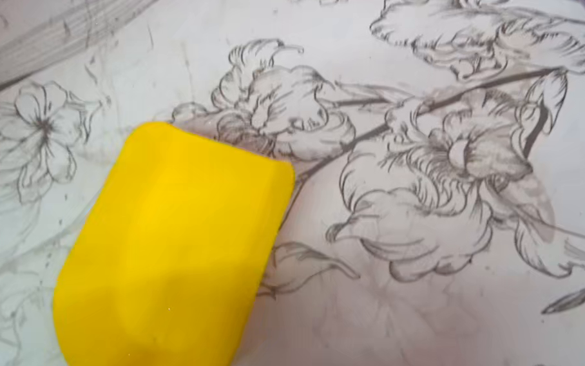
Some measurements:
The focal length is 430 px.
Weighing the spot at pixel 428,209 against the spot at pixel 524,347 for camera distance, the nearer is the spot at pixel 524,347.
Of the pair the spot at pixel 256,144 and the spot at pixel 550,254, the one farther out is the spot at pixel 256,144.
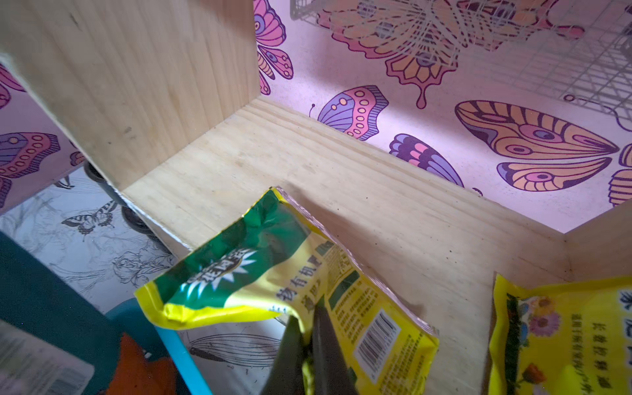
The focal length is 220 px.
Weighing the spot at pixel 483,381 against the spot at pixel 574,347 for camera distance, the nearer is the spot at pixel 574,347.
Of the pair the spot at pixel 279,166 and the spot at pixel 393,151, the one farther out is the spot at pixel 393,151.
